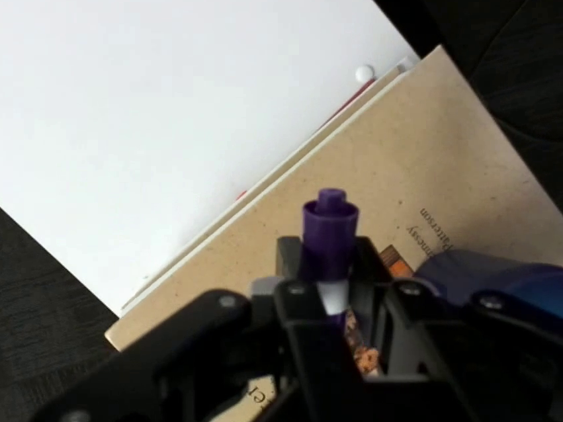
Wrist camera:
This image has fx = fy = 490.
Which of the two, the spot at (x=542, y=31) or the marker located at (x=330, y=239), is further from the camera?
the spot at (x=542, y=31)

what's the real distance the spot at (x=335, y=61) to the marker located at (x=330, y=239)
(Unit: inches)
~9.3 inches

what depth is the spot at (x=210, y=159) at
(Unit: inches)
~14.0 inches

